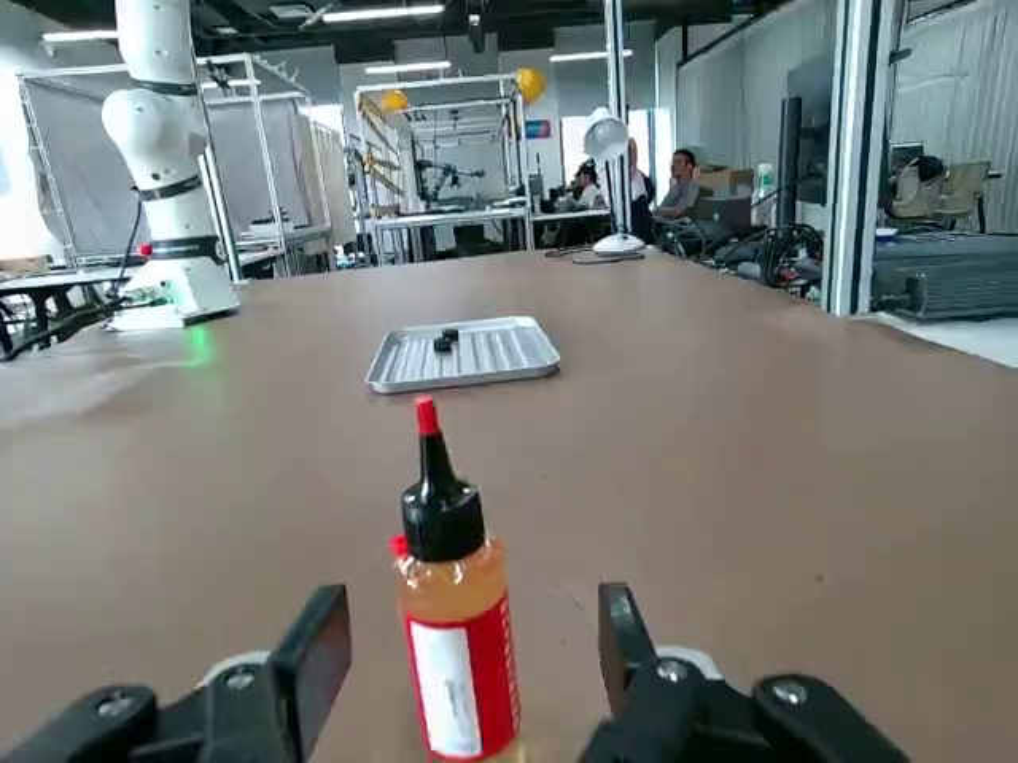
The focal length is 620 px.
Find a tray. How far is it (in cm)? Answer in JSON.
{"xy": [500, 348], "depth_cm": 72.9}
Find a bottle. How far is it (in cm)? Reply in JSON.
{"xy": [450, 568], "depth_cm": 16.5}
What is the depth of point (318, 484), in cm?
42.4
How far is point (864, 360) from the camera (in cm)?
57.9
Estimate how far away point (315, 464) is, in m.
0.454
